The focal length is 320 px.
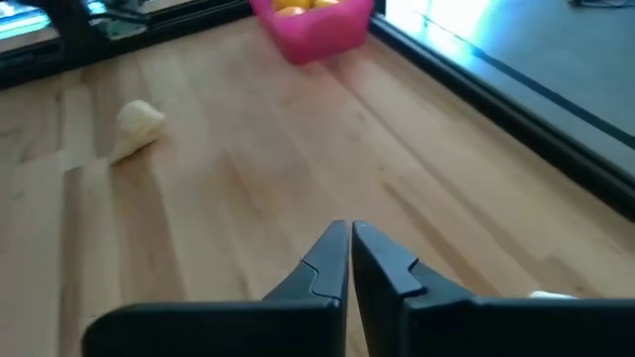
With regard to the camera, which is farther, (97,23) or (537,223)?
(97,23)

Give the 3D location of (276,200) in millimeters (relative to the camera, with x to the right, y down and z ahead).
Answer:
(-42, 19, 283)

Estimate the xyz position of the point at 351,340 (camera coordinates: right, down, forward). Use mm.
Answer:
(18, 104, 206)

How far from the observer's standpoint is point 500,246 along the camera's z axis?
0.786 feet

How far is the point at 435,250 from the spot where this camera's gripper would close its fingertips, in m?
0.15

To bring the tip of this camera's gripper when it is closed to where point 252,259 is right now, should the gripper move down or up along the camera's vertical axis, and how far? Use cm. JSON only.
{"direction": "down", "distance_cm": 4.3}

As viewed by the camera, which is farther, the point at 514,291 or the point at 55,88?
the point at 55,88

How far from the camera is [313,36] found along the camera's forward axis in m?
0.39

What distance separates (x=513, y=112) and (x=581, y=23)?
250.8 cm

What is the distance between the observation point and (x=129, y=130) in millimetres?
328

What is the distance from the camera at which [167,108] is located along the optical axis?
382 millimetres

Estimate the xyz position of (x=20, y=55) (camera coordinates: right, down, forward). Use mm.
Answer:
(-424, -174, 445)

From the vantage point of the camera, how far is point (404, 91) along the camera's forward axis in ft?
1.20

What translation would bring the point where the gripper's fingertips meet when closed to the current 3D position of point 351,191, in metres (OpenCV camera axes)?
(0.013, -0.008, 0.174)

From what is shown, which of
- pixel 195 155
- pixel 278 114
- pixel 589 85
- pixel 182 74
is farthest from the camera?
pixel 589 85

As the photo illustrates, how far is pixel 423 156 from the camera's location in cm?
30.3

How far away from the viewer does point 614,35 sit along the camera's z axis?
1955mm

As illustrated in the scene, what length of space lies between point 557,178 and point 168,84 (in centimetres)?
44.3

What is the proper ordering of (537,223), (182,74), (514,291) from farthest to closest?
(182,74) → (537,223) → (514,291)

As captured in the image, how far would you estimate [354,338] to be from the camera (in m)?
0.21

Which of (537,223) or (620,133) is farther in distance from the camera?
(620,133)

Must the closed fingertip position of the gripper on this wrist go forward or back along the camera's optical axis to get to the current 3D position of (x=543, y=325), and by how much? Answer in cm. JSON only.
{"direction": "back", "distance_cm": 7.4}

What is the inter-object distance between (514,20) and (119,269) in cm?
268.3

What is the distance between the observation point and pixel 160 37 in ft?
1.59

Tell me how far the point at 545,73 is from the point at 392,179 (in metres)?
1.98

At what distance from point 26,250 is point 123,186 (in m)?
0.09

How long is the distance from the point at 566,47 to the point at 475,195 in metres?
2.27
